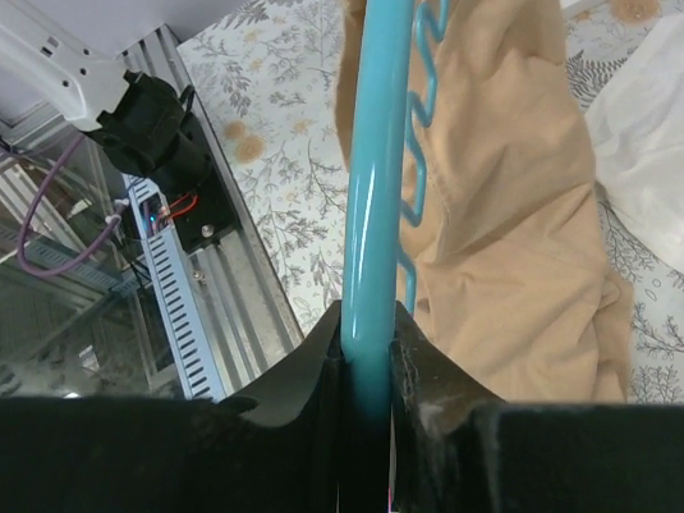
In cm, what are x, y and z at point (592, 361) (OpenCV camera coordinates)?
(17.8, 7.5, 34.6)

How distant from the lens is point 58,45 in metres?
0.417

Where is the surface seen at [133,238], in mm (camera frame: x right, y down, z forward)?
(-247, -21, 606)

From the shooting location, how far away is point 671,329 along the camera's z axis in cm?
37.7

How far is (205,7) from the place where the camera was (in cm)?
76.3

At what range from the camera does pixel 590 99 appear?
47.9cm

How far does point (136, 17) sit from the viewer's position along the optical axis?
738mm

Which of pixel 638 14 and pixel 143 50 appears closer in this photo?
pixel 638 14

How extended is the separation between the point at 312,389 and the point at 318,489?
0.018 metres

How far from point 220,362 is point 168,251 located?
157 mm

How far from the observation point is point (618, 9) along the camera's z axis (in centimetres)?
50.9

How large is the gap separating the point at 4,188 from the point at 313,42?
505 millimetres

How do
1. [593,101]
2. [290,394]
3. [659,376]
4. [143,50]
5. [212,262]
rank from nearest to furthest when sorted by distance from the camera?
[290,394] → [659,376] → [593,101] → [212,262] → [143,50]

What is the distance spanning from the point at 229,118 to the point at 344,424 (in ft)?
1.930

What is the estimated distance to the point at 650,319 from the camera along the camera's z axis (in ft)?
1.263

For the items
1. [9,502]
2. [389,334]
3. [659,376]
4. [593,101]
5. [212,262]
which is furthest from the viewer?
[212,262]

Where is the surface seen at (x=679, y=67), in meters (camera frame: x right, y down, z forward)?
(0.324, -0.182, 0.455)

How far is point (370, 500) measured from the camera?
0.325 feet

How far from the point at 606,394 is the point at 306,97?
1.482ft

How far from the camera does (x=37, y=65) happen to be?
0.411 m

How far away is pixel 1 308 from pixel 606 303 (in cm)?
78.0

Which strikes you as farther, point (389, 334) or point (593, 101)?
point (593, 101)
